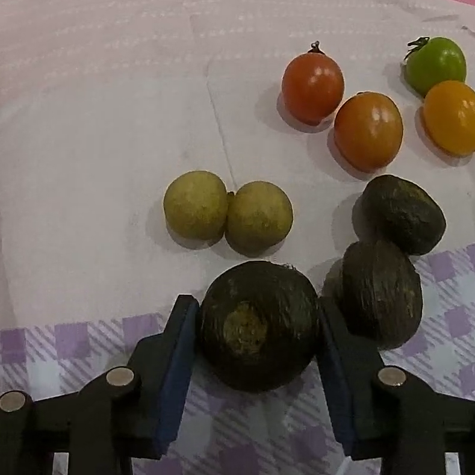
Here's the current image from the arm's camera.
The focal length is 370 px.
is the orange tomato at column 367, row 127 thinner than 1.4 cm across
no
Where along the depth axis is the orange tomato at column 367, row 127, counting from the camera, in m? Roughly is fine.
The orange tomato at column 367, row 127 sits about 0.15 m away.
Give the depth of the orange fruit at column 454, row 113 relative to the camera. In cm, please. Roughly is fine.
Depth: 16 cm.
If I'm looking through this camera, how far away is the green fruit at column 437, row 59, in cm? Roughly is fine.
It's roughly 18 cm from the lens.
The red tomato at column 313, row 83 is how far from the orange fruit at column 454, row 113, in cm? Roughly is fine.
It's about 7 cm.
